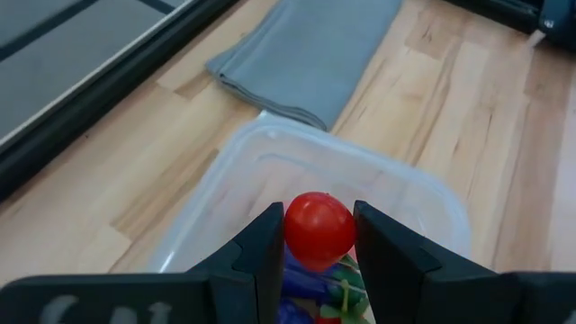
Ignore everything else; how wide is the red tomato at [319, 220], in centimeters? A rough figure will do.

Something like 2 centimeters.

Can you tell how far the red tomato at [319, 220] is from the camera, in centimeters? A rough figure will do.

Approximately 9 centimeters.

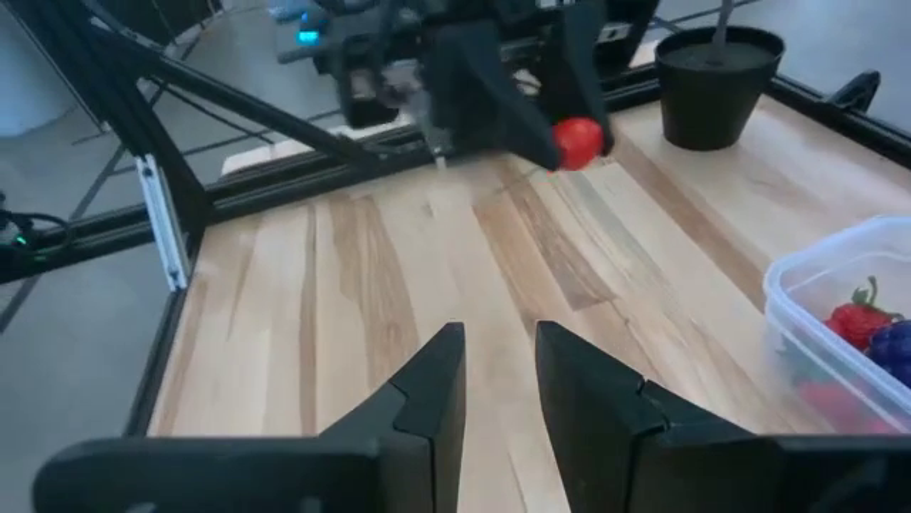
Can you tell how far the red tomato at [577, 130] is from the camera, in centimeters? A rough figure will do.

Approximately 21 centimeters.

